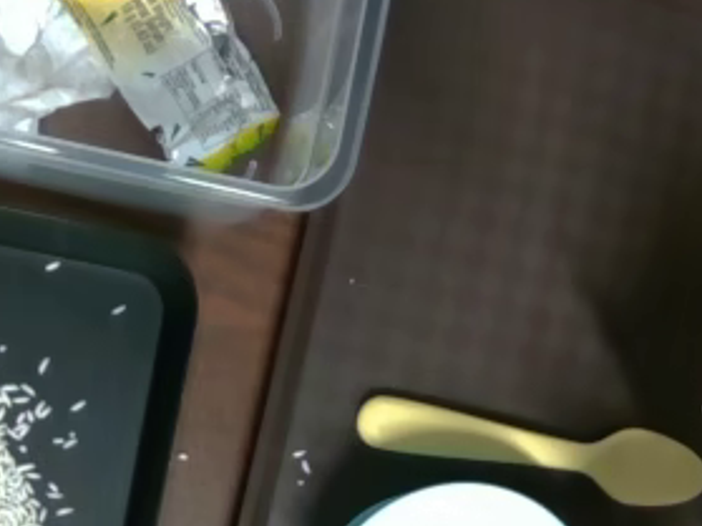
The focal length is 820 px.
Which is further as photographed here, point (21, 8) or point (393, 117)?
point (393, 117)

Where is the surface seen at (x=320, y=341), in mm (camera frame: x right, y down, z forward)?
(-14, 33, 348)

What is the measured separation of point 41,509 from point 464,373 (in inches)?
7.38

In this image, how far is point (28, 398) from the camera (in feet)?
1.02

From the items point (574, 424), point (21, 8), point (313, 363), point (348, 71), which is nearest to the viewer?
point (348, 71)

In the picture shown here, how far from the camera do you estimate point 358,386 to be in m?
0.35

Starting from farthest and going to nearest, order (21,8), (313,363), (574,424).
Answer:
(574,424)
(313,363)
(21,8)

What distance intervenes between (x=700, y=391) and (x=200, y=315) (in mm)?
236

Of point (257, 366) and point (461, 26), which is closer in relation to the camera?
point (257, 366)

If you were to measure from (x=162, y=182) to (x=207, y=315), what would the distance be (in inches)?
3.78

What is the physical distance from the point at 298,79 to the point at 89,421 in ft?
0.55

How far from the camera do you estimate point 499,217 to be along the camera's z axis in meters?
0.38

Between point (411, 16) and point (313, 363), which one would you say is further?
point (411, 16)

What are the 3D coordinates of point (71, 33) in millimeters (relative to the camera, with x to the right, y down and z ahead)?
(-110, -90, 320)

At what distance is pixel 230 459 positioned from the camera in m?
0.33

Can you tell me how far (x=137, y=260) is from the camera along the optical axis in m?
0.33

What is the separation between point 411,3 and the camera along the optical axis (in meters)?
0.38

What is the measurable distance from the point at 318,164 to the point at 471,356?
0.450 feet

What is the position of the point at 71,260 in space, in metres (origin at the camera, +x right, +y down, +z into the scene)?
(-0.113, -0.001, 0.322)

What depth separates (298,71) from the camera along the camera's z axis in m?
0.35

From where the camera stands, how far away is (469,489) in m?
0.32

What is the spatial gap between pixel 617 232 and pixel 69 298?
24.8cm

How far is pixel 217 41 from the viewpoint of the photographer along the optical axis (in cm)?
33.5
